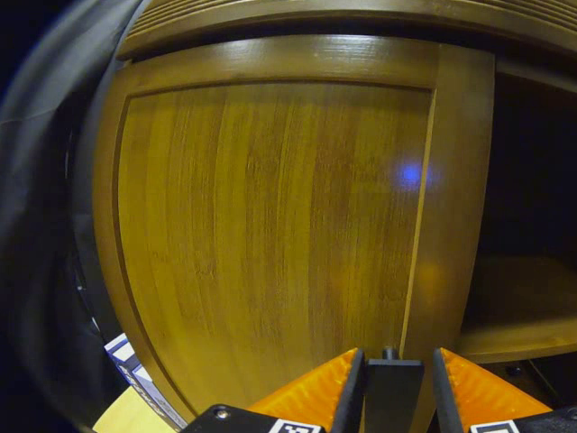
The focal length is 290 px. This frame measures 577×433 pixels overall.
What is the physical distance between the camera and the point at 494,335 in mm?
154

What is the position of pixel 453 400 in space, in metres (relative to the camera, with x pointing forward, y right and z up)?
(0.076, 0.053, -0.081)

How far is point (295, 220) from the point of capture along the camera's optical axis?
0.478 feet

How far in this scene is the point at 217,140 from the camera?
146 mm

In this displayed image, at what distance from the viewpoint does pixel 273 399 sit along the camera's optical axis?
98 mm

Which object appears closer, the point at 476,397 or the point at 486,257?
the point at 476,397

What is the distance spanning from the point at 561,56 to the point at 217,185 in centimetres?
20.0

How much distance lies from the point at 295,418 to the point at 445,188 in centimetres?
13.0

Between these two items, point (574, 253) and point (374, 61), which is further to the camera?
point (574, 253)

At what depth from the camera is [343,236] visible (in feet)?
0.463

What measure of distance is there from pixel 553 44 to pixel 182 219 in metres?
0.228

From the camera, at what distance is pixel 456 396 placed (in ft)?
0.255

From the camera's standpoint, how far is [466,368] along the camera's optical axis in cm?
9.8

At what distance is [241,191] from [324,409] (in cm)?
11.8

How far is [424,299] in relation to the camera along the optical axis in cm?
13.6

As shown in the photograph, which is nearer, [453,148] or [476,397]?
[476,397]

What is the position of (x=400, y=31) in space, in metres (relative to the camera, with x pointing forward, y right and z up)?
(0.108, 0.044, 0.105)

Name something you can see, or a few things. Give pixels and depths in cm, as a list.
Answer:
- wooden shelf [557,318]: 14.8 cm
